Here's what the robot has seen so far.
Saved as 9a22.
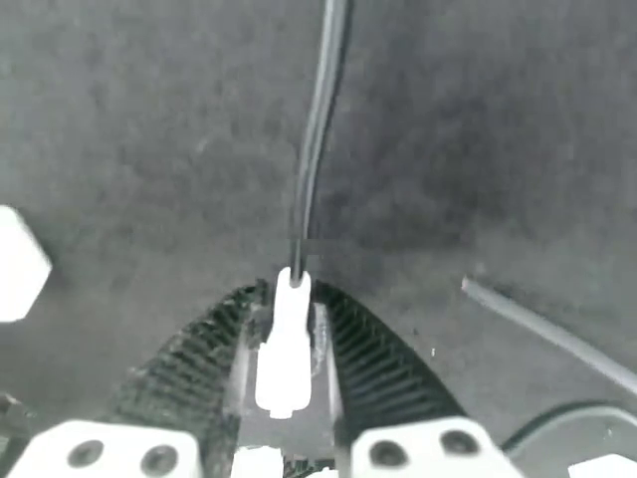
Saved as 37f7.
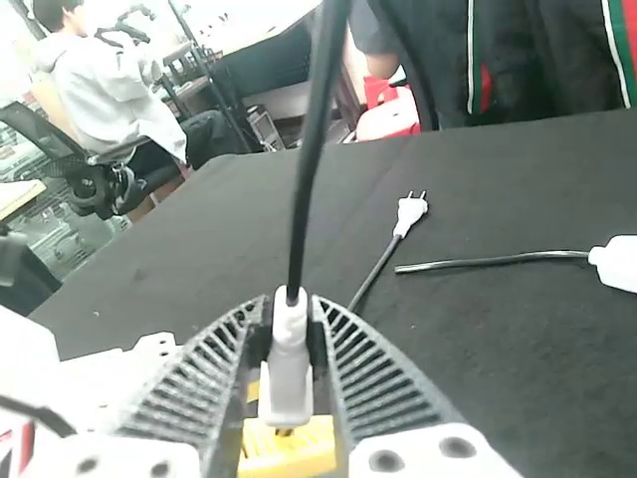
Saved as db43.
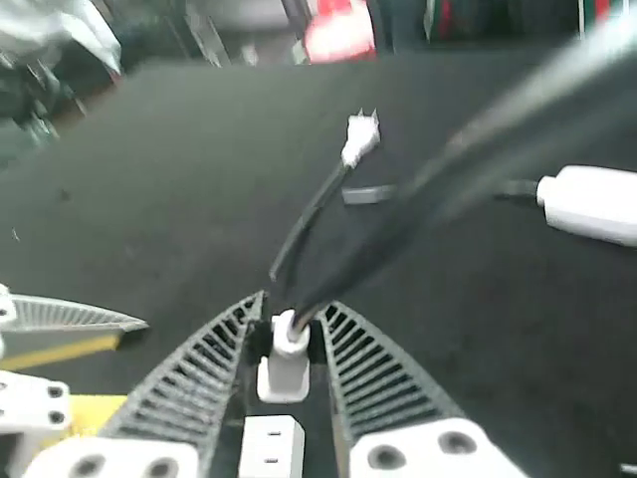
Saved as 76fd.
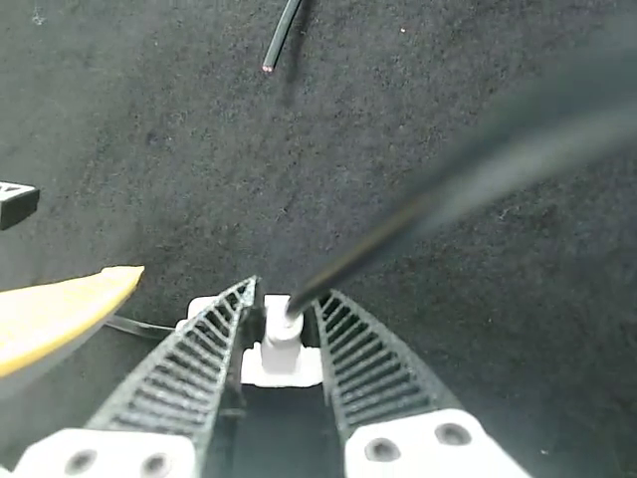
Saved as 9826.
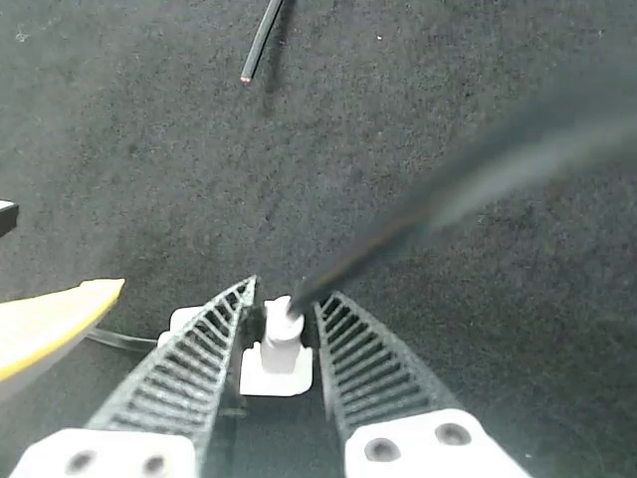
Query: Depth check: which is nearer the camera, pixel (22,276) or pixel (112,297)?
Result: Pixel (112,297)
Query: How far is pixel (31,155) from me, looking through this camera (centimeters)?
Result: Around 21.5 cm
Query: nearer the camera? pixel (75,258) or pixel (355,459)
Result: Pixel (355,459)
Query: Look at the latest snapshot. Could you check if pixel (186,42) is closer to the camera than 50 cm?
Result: Yes
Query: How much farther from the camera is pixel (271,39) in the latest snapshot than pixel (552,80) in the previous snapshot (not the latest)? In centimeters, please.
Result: 3.7 cm
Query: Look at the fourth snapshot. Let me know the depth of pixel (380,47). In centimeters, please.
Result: Around 17.7 cm
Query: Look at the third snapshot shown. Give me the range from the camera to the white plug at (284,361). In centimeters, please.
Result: Around 12.2 cm
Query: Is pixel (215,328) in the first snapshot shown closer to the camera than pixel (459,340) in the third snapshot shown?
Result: Yes
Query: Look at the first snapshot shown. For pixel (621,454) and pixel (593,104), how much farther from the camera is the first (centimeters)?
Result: Around 13.3 cm
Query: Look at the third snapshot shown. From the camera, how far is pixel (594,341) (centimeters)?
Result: Around 20.4 cm
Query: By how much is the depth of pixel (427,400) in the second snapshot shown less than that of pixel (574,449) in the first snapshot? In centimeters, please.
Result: 14.0 cm
